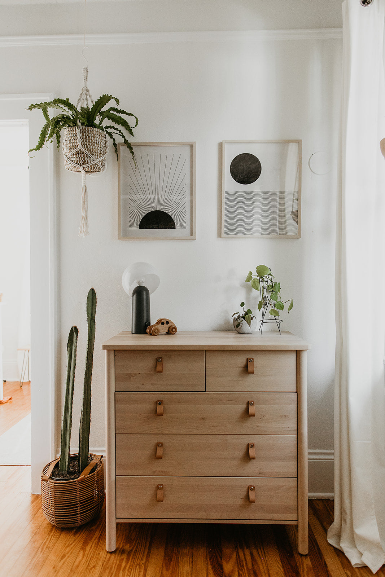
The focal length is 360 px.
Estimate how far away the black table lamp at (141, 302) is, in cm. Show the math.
Edges: (132, 264), (145, 333)
True size ≈ 37.0 cm
Apparent size = √((145 - 132)² + (333 - 264)²) = 70 px
Depth = focal length · true size / apparent size = 360 · 37.0 / 70 = 190.3 cm
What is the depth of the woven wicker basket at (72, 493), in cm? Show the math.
Edges: (59, 458), (59, 526)
True size ≈ 32.3 cm
Apparent size = 526 - 458 = 68 px
Depth = focal length · true size / apparent size = 360 · 32.3 / 68 = 171.0 cm
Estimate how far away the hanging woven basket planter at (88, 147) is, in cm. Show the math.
Edges: (86, 126), (86, 173)
True size ≈ 23.3 cm
Apparent size = 173 - 126 = 47 px
Depth = focal length · true size / apparent size = 360 · 23.3 / 47 = 178.5 cm
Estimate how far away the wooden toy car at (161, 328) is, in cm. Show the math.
Edges: (146, 329), (177, 327)
True size ≈ 15.4 cm
Apparent size = √((177 - 146)² + (329 - 327)²) = 31 px
Depth = focal length · true size / apparent size = 360 · 15.4 / 31 = 178.8 cm
